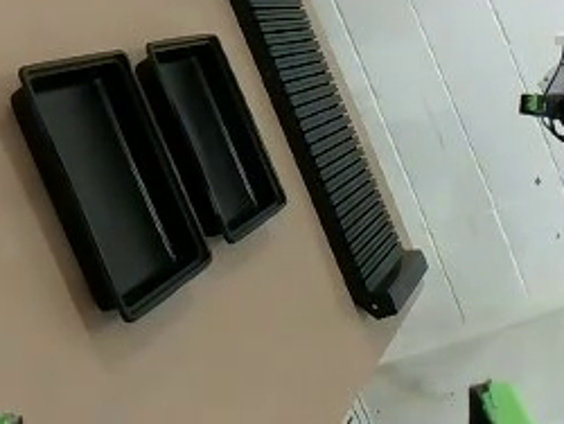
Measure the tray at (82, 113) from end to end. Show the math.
True size ~ 19.0 cm
Edge pixels: (61, 61), (161, 301)
Size in the image = sqrt((161 - 61)**2 + (301 - 61)**2) = 260 px
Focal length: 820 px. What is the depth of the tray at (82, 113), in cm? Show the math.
Depth = focal length * true size / size in the image = 820 * 19.0 / 260 = 59.9 cm
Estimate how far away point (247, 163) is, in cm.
81.1
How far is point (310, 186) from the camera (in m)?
0.948
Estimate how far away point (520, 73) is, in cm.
205.2
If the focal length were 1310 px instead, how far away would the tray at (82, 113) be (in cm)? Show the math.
Depth = focal length * true size / size in the image = 1310 * 19.0 / 260 = 95.7 cm
